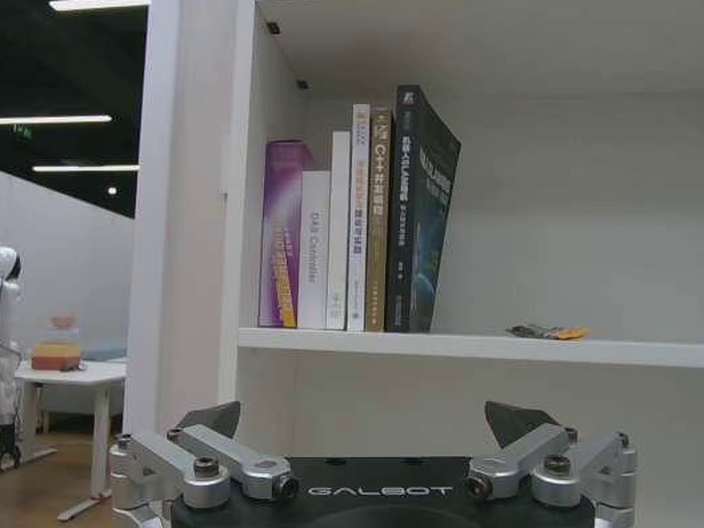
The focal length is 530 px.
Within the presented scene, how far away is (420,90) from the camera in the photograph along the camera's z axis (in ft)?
1.841

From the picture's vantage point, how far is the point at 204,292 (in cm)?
77.3

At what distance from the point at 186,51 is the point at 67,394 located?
4.241 m

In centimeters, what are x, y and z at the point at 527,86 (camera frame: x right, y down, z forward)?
(22.5, -22.9, 69.3)

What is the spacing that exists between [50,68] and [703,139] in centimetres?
625.7

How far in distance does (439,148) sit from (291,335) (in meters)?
0.304

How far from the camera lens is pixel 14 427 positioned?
98.36 inches

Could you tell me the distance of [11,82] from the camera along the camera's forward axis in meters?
5.879

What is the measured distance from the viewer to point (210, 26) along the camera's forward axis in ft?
2.674

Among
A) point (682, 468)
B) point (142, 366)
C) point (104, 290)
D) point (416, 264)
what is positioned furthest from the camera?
point (104, 290)

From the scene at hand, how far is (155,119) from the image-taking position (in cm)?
80.0

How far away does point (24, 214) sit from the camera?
4.244 meters

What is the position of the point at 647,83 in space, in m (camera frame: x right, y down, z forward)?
(0.368, -0.225, 0.675)

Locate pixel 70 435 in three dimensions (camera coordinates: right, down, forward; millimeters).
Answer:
(-2246, 1365, 4029)

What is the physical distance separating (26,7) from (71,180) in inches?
91.71

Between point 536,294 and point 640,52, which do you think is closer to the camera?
point 640,52

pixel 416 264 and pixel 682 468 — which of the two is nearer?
pixel 416 264

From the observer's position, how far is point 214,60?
0.808m

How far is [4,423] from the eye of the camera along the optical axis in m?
2.466

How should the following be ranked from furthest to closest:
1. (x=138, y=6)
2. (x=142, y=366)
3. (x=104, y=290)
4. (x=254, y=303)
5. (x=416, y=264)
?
(x=104, y=290)
(x=138, y=6)
(x=142, y=366)
(x=416, y=264)
(x=254, y=303)

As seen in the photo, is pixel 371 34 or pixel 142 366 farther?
pixel 142 366

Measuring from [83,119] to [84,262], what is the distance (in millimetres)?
2242

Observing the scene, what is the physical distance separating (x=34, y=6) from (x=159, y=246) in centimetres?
470.1
